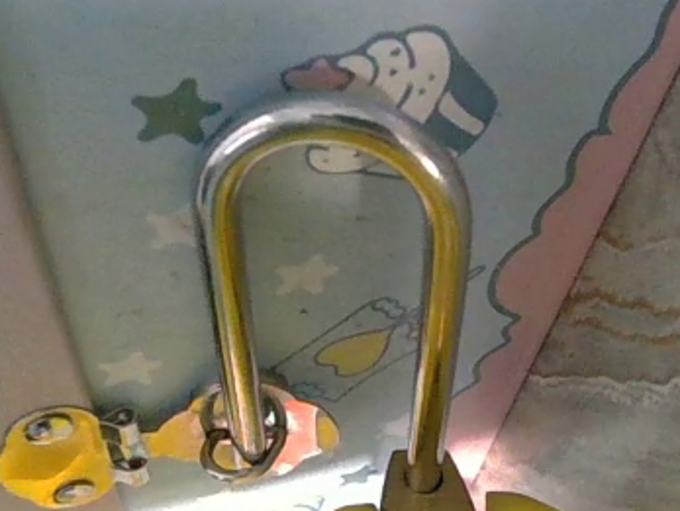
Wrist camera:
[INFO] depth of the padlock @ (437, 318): 8 centimetres
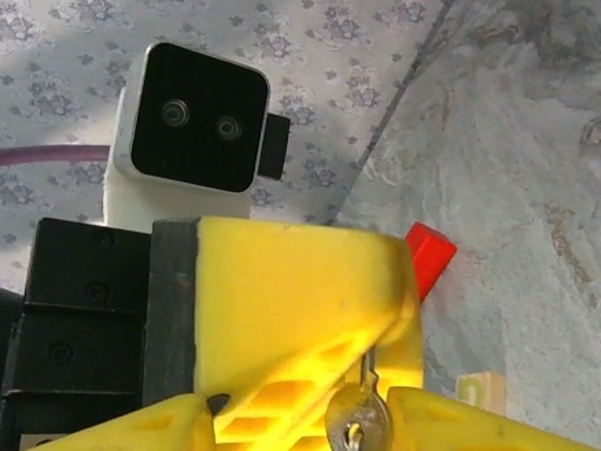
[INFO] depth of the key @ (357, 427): 9 centimetres
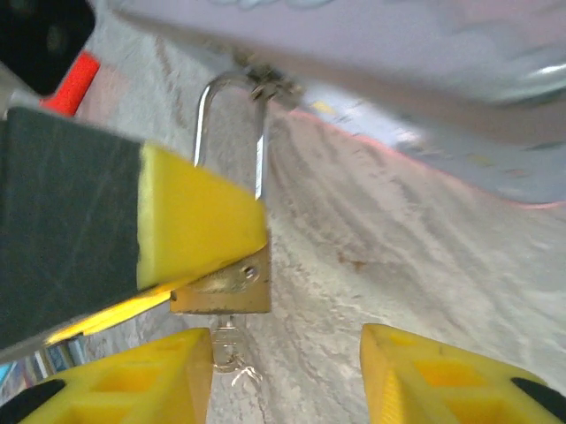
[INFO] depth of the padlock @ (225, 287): 10 centimetres
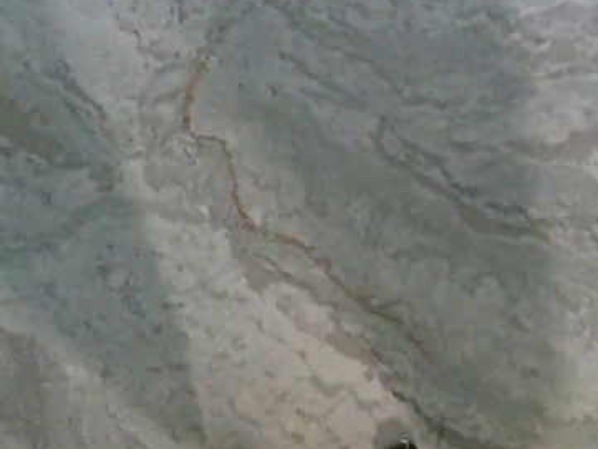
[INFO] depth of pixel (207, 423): 10 centimetres
